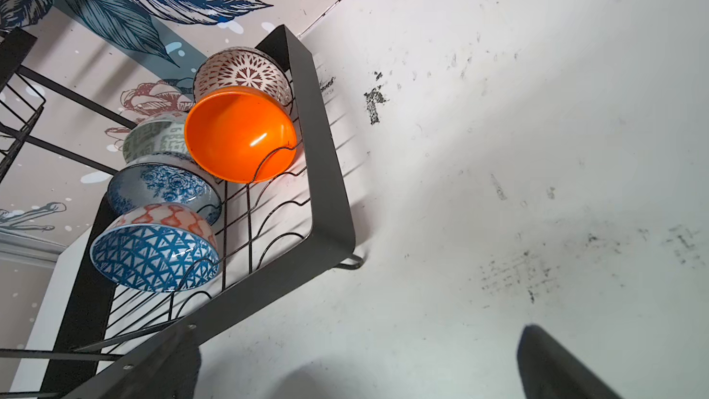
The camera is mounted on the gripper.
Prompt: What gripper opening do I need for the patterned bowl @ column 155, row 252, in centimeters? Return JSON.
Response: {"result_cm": 11.9}

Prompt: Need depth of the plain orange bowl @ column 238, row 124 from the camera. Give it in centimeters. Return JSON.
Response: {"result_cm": 35.3}

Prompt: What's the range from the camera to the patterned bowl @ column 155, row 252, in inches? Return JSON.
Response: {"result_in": 14.4}

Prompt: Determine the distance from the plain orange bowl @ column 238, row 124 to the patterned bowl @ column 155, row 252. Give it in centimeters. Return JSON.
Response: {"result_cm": 16.8}

